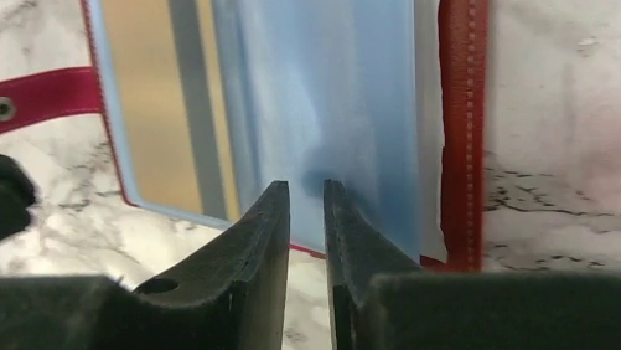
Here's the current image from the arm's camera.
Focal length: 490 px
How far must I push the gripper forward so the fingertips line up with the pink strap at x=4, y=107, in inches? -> about 1.9 inches
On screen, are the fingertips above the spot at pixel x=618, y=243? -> yes
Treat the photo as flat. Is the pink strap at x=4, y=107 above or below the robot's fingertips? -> above
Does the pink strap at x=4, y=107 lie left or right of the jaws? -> left
